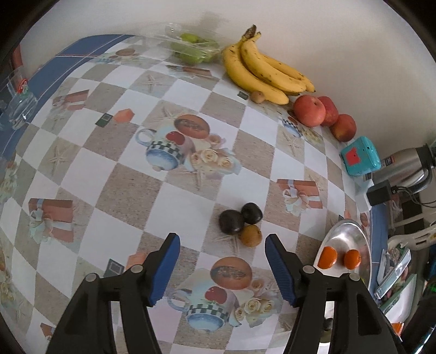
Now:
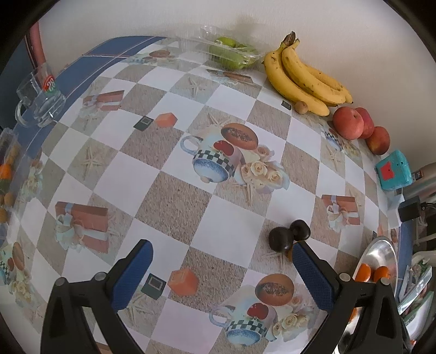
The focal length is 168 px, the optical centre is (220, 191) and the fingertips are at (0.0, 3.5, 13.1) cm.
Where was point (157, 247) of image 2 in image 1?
[115, 234]
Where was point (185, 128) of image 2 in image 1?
[141, 122]
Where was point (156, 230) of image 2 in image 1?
[113, 217]
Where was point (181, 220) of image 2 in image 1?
[135, 207]
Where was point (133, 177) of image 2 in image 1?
[93, 170]
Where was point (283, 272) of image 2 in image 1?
[238, 255]
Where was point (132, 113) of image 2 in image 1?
[94, 111]
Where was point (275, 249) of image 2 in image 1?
[226, 232]
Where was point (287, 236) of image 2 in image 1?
[237, 219]
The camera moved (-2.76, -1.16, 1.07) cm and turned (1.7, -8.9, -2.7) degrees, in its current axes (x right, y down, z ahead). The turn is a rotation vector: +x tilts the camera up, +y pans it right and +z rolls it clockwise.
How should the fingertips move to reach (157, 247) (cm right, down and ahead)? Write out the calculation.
In image 1: (115, 234)
Lens distortion: significant, but it mostly cancels in the depth
Corrected for the turn = (115, 234) rotated by (-1.7, 8.9, 2.7) degrees = (146, 232)
Shift in y = 232 - 247 = -15 px
Pixels from centre = 232 - 191 = 41 px
Depth = (focal length * move down - pixels from centre * move ahead) / shift = (168 * (-1.16) - 41 * 1.07) / (-15) = (-194.88 - 43.87) / (-15) = -238.75 / (-15) = 15.9 cm
Right of the camera: about -6.5 cm
Down from the camera: about 5.8 cm
From the fingertips = (right, down, depth) - fingertips = (-6.5, 5.8, 15.9) - (0.0, 3.5, 13.1) = (-6.5, 2.3, 2.8) cm
Between the fingers? no
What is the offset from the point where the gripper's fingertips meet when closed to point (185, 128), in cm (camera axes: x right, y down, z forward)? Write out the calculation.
In image 1: (141, 122)
Lens distortion: too large to triangulate
Depth: about 20.7 cm
Right of the camera: about -4.6 cm
Down from the camera: about -8.4 cm
From the fingertips = (right, down, depth) - fingertips = (-4.6, -8.4, 20.7) - (0.0, 3.5, 13.1) = (-4.6, -11.9, 7.6) cm
Between the fingers? no
